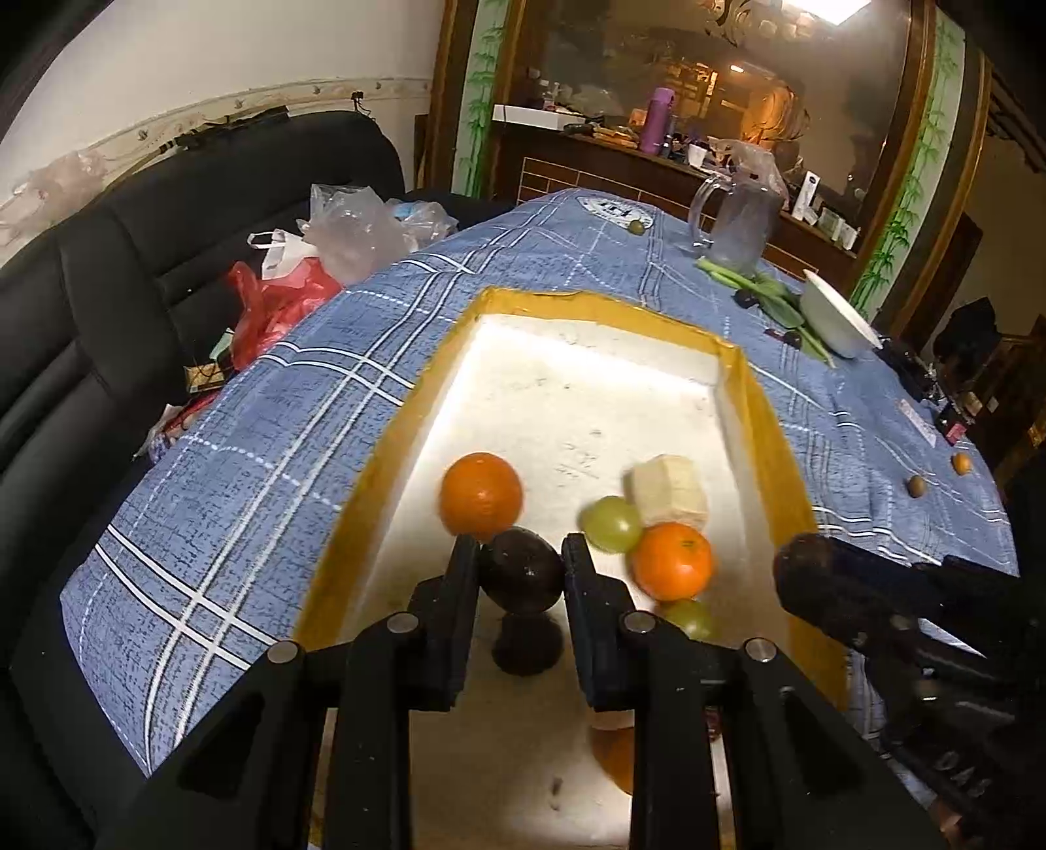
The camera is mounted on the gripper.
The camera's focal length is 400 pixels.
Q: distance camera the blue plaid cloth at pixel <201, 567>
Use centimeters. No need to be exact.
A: Looking through the camera, the blue plaid cloth at pixel <201, 567> is about 12 centimeters away.
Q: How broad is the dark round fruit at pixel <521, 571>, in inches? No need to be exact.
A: Width-wise, the dark round fruit at pixel <521, 571> comes in at 1 inch.
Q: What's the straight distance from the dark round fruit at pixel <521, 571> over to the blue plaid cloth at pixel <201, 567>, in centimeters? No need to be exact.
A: As the crow flies, the dark round fruit at pixel <521, 571> to the blue plaid cloth at pixel <201, 567> is 13 centimeters.
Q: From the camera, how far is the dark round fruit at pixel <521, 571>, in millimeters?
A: The dark round fruit at pixel <521, 571> has a depth from the camera of 108 millimeters.
